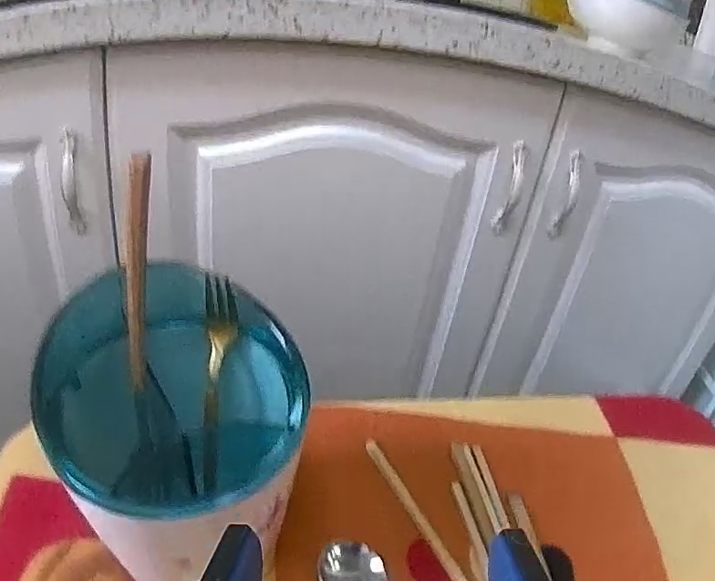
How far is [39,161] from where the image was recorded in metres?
0.48

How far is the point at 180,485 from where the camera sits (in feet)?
0.75

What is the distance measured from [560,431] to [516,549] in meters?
0.33

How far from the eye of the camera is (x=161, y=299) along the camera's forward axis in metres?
0.26

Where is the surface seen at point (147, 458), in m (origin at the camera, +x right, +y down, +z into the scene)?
(-0.093, 0.070, 0.225)

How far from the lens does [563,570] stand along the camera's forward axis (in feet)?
0.98

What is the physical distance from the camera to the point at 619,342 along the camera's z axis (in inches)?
30.36

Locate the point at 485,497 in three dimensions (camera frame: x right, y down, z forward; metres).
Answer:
(0.083, 0.131, 0.336)

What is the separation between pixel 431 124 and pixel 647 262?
0.37m

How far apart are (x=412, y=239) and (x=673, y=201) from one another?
0.35m

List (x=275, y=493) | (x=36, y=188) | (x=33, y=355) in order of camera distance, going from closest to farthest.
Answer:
(x=275, y=493) < (x=36, y=188) < (x=33, y=355)

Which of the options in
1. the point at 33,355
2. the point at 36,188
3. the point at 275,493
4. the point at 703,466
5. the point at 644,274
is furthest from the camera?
the point at 644,274

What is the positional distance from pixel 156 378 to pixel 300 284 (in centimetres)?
36.0

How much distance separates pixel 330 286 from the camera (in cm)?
63.0

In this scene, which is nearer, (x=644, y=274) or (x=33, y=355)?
(x=33, y=355)

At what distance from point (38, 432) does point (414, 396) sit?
62.1 cm

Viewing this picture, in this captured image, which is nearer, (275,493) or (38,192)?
(275,493)

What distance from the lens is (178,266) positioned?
263 millimetres

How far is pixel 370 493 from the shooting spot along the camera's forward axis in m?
0.33

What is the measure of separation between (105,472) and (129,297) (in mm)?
81

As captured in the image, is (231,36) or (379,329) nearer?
(231,36)

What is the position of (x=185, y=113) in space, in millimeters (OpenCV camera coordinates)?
(-156, -169, 488)

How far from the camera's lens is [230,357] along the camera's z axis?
0.886ft
